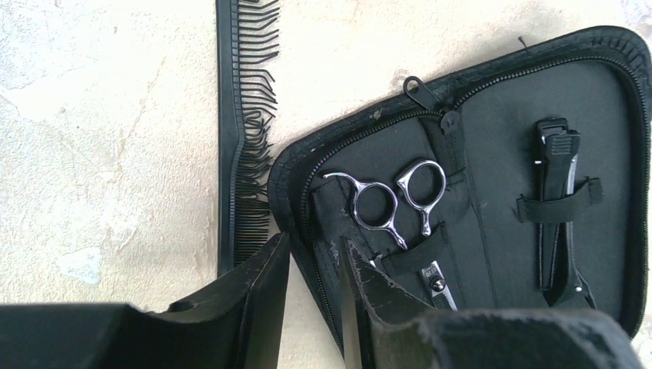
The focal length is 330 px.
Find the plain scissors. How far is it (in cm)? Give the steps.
Pixel: (360, 186)
Edges: (358, 224), (381, 182)
Apparent size = √((381 - 358)² + (224 - 182)²) = 48 px
Real size ≈ 2.4 cm
Depth = focal length · real size / apparent size = 330 · 2.4 / 48 = 16.5 cm
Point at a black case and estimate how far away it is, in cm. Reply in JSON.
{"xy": [576, 78], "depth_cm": 17.4}
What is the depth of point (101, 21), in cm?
12.0
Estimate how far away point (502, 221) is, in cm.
19.9
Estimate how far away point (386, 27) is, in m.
0.16
